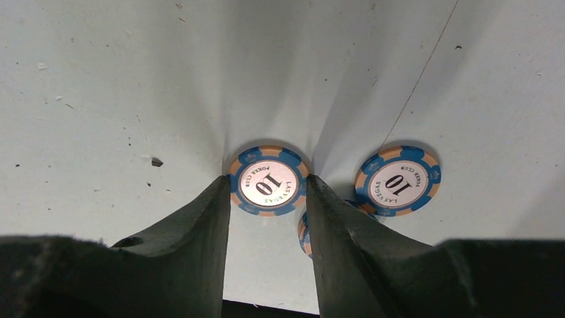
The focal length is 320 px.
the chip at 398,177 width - 4.0 centimeters
